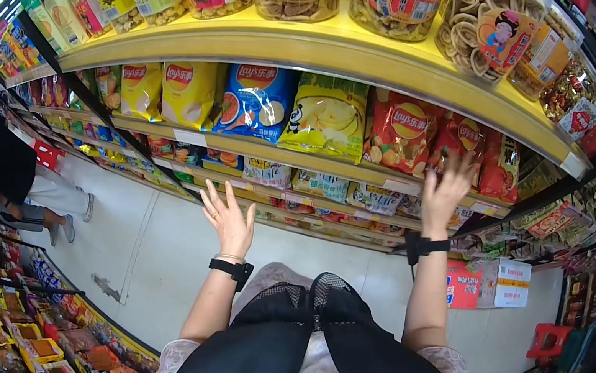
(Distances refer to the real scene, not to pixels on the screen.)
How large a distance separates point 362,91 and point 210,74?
30.0 centimetres

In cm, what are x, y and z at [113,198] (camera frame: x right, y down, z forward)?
(-145.1, 11.6, 144.3)

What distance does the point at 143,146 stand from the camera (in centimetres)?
73.4

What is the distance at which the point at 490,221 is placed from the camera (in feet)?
2.038

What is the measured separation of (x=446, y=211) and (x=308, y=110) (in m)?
0.320

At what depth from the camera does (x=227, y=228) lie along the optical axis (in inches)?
18.11

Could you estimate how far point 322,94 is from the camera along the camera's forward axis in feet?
1.295

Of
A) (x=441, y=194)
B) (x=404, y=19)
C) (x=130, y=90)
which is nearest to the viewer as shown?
(x=404, y=19)

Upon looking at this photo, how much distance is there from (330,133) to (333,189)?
0.859 ft

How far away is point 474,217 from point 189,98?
36.01 inches

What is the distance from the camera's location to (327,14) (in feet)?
0.702

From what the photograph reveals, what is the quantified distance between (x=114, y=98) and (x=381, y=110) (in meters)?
0.677

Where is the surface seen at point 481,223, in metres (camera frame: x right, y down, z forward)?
(0.672, 0.143, 0.656)

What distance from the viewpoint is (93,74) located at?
0.424 metres

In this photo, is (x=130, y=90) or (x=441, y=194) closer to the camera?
(x=441, y=194)

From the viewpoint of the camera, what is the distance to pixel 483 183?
0.416 m

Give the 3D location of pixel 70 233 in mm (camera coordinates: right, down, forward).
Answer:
(-1889, 438, 1245)

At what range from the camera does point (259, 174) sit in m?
0.650

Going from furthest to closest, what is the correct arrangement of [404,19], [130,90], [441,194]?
[130,90] → [441,194] → [404,19]

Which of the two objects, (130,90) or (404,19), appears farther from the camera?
(130,90)

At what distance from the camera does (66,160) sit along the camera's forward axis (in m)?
1.385

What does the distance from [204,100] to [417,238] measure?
0.524m
